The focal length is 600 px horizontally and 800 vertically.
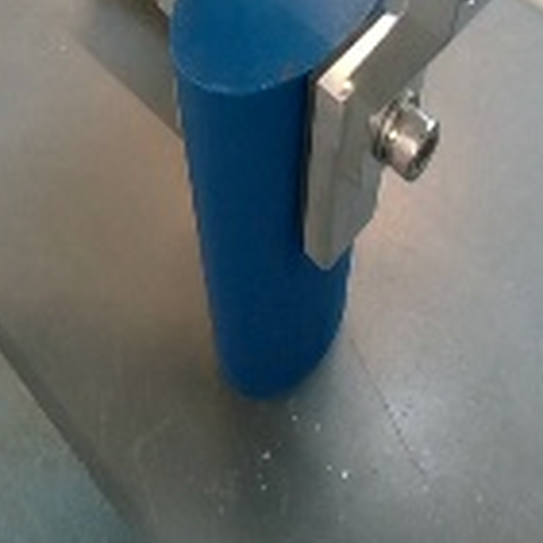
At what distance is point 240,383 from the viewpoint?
189 millimetres

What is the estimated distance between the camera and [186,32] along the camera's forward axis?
0.122m

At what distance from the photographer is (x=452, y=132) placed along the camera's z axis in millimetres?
237

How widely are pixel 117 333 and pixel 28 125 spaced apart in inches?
3.46

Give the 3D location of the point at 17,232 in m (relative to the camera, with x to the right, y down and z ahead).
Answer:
(-0.096, -0.011, 0.221)

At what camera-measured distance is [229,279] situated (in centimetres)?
15.3

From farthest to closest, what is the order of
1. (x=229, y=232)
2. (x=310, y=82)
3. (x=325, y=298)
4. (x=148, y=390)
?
(x=148, y=390) → (x=325, y=298) → (x=229, y=232) → (x=310, y=82)

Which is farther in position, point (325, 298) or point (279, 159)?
point (325, 298)

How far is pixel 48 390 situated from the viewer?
19.5cm

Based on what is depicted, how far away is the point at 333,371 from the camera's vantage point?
0.196m

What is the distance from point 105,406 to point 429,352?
0.106 m

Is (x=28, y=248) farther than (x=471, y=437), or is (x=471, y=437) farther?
(x=28, y=248)

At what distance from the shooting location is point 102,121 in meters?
0.244

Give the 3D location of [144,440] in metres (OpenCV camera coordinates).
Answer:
(-0.040, 0.040, 0.187)

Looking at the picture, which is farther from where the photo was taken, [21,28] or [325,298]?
[21,28]

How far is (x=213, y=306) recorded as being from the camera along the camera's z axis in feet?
0.560

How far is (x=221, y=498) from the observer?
180 millimetres

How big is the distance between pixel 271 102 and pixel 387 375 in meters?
0.100

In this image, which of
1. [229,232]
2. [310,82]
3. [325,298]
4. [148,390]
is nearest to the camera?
[310,82]

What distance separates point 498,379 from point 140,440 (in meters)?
0.115

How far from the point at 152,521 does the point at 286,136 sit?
0.332ft

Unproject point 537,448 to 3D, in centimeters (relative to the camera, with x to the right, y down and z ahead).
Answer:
(8.0, 4.0, 18.4)

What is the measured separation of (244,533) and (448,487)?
61 millimetres
